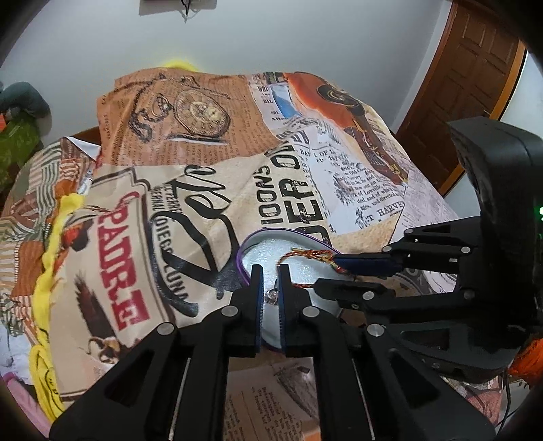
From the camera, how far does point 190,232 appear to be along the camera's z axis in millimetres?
180

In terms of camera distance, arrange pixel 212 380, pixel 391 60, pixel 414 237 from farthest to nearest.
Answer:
pixel 391 60 > pixel 414 237 > pixel 212 380

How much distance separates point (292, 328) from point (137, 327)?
12.6 centimetres

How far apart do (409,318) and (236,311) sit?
0.09m

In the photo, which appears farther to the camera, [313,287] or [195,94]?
[195,94]

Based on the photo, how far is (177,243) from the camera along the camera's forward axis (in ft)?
0.55

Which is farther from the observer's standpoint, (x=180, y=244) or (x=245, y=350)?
(x=180, y=244)

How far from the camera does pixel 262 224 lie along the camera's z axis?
0.689ft

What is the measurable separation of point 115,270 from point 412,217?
1.065 feet

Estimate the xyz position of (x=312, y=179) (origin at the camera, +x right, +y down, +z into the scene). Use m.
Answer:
(0.052, -0.050, 0.265)

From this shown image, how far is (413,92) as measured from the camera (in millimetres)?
1413

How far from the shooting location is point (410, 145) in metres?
1.67

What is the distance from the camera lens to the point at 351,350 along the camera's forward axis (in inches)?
2.38

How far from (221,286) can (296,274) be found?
6.5 centimetres

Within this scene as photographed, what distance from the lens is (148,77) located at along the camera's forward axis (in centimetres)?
31.1

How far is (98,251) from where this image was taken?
140 millimetres

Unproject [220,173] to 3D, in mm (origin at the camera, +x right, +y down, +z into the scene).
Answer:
(-73, -64, 287)
